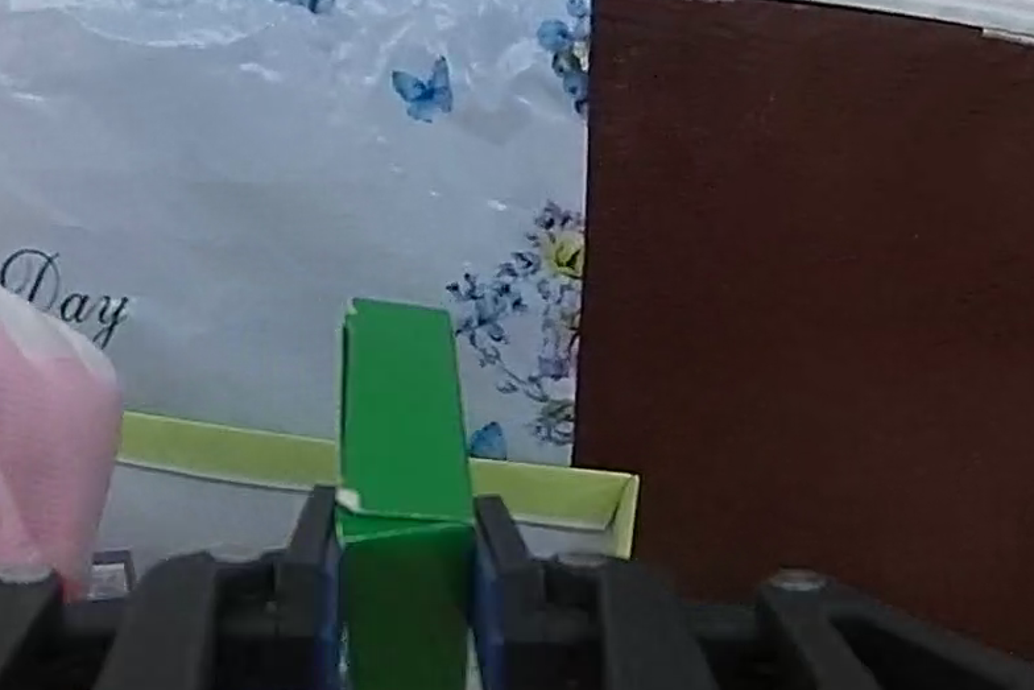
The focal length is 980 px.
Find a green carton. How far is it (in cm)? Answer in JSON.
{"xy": [401, 412], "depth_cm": 14.6}
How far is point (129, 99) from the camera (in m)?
0.318
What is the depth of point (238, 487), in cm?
32.7
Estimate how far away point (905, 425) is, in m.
0.283
